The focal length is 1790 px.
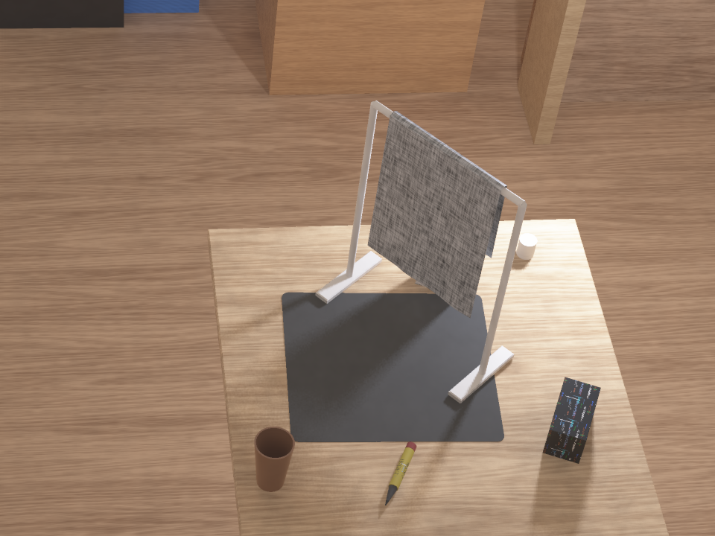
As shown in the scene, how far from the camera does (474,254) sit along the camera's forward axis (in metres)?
3.134

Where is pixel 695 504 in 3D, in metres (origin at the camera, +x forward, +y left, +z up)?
(4.279, -0.809, -0.566)

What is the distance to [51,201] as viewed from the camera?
4733 millimetres

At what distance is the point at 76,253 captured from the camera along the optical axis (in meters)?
4.618

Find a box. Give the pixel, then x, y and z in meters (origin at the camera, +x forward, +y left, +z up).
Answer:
[571,420], at (3.196, -0.383, -0.272)

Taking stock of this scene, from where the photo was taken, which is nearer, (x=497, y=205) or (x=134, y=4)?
(x=497, y=205)

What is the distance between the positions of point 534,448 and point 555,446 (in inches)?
1.81

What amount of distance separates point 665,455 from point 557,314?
104.7 cm

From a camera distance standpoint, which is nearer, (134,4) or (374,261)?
(374,261)

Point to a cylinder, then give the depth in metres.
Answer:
(526, 246), 3.522 metres

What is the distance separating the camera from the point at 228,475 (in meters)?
4.197

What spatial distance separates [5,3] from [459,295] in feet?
7.763

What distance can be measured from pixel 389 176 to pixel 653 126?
2.161 metres

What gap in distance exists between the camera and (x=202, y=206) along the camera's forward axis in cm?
477.6

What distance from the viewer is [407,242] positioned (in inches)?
127.88

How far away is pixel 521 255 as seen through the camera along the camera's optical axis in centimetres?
354.4

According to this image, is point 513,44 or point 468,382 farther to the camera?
point 513,44

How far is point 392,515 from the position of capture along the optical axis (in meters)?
3.104

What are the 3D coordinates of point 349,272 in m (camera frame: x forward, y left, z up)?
(3.441, 0.015, -0.009)
